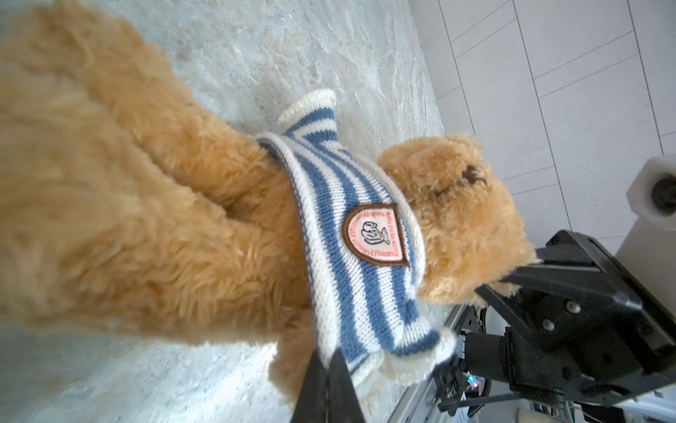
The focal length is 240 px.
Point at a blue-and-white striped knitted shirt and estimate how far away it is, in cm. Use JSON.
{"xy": [364, 249], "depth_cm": 10.2}
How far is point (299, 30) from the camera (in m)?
0.281
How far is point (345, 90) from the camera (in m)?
0.322
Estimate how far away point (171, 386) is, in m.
0.147
